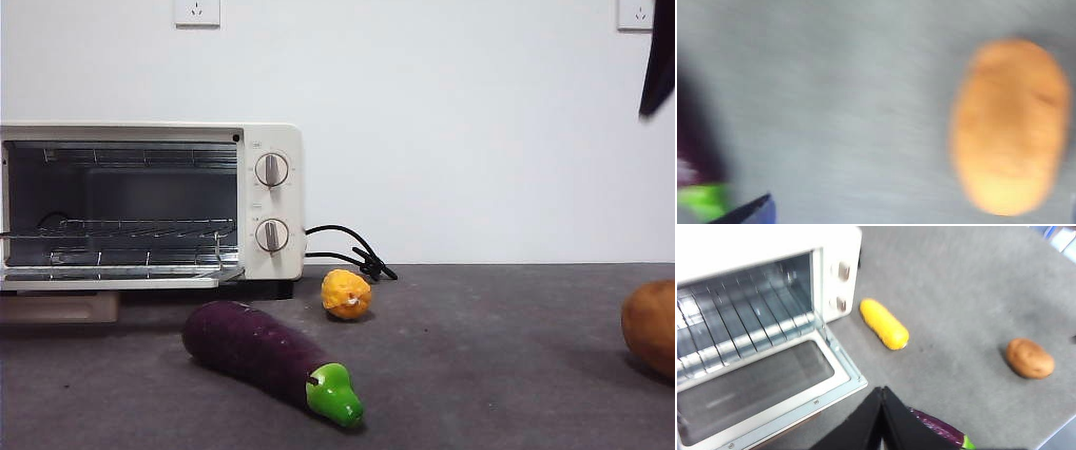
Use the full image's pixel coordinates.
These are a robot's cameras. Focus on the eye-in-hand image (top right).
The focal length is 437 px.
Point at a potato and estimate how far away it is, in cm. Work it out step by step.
Position in the image: (1011, 125)
Endpoints: (990, 212), (1028, 41)
Apparent size = √((1028 − 990)² + (212 − 41)²) = 175 px
Real size ≈ 9.3 cm
Depth = focal length × real size / apparent size = 437 × 9.3 / 175 = 23.2 cm
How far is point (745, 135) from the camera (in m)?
0.34
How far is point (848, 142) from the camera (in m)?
0.31
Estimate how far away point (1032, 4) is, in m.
0.27
